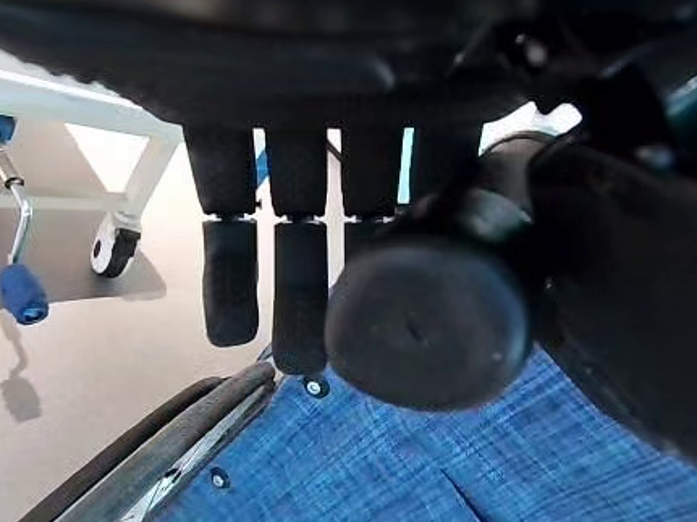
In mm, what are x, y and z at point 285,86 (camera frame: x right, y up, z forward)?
(-8, 22, 64)

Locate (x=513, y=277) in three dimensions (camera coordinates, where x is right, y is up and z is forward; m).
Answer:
(0.020, -0.002, 0.061)

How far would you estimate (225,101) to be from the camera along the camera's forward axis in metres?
0.07

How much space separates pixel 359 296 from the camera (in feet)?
0.21

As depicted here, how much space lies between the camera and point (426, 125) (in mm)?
80

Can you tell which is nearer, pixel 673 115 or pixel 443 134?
pixel 673 115

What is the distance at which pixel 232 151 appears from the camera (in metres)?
0.11

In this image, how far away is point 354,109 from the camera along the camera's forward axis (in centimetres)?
7.6

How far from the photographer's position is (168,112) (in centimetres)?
7.9

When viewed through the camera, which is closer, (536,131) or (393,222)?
(393,222)

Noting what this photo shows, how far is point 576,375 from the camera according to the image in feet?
0.22

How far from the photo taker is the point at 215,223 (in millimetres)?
127

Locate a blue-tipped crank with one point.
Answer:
[12, 251]

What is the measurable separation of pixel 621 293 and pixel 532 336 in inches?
0.46

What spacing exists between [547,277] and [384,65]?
34 millimetres

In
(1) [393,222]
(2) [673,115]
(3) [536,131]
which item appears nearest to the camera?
(2) [673,115]

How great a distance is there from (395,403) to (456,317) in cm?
1.8
